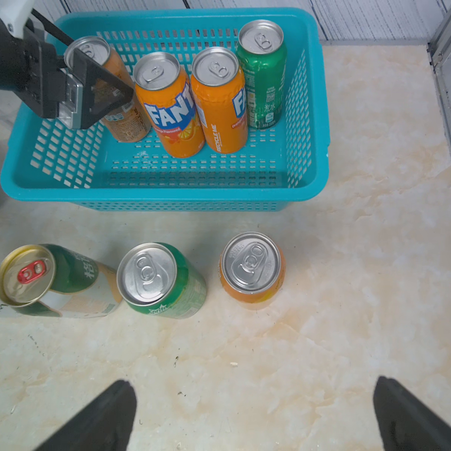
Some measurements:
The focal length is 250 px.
compared to the teal basket @ x=63, y=165, the green can @ x=161, y=285 is more to the right in this shot.
To get to the spot where the green can @ x=161, y=285 is, the orange can @ x=159, y=74 should go, by the camera's axes, 2 centimeters right, 21 centimeters down and 6 centimeters back.
the green can @ x=161, y=285 is the destination; in depth from the camera, the teal basket @ x=63, y=165 goes closer
In image terms, the vertical direction the green can @ x=161, y=285 must move to reach the teal basket @ x=63, y=165 is up.
